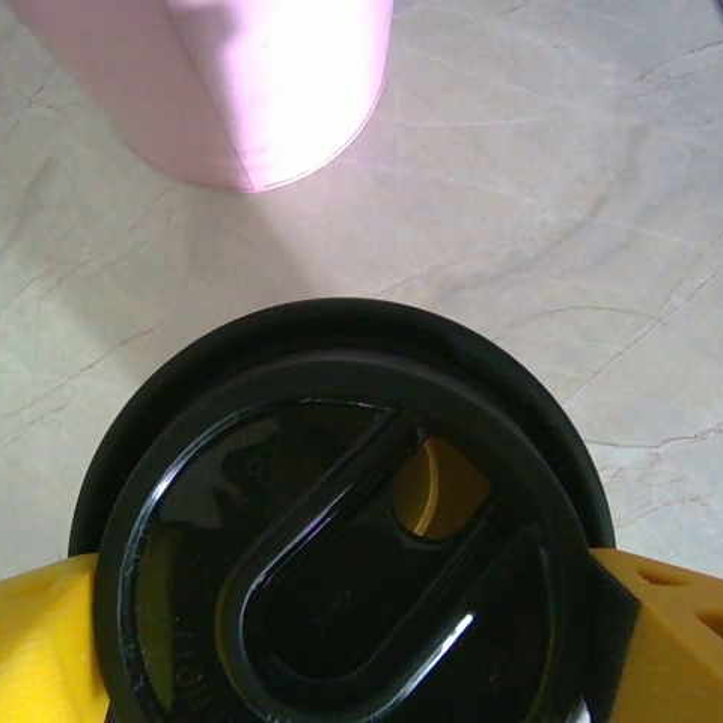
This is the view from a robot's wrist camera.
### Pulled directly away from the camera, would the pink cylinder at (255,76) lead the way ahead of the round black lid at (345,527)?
yes

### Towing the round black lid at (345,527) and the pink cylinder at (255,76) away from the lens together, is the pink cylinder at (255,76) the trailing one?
no

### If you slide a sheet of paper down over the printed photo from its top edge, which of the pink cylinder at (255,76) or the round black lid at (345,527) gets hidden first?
the pink cylinder

